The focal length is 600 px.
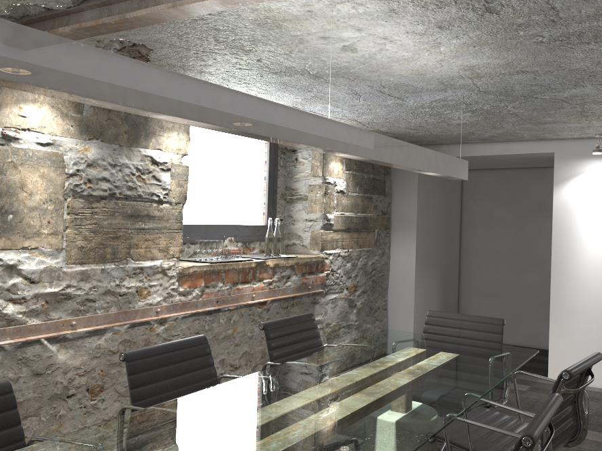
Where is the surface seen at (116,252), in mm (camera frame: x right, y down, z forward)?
(-995, 145, 3286)

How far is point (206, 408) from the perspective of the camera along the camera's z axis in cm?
213

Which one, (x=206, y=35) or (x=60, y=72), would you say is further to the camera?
(x=206, y=35)

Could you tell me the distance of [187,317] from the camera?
3738mm

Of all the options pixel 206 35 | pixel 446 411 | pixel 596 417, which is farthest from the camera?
pixel 596 417

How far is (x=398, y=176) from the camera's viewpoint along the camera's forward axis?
20.2ft

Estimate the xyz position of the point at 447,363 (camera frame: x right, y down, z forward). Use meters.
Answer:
(0.70, 0.66, 2.88)

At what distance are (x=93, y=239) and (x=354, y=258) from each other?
9.37 feet

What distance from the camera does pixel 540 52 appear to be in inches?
104

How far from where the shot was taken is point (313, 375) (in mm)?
2597

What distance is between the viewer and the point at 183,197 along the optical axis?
3680 millimetres

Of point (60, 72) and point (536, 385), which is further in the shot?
point (536, 385)

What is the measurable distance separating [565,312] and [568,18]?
12.1 feet

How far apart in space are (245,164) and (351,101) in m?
1.22

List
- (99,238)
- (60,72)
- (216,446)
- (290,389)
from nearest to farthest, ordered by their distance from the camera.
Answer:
1. (60,72)
2. (216,446)
3. (290,389)
4. (99,238)

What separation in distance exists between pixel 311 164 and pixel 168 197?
1794 millimetres

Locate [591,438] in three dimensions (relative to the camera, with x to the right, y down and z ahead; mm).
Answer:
(1894, 1389, 3925)

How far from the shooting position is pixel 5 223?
2765mm

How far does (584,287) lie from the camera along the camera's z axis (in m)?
5.20

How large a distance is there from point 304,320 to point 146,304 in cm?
90

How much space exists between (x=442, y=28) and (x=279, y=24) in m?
0.65

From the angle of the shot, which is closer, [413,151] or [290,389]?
[290,389]

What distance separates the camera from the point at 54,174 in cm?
296
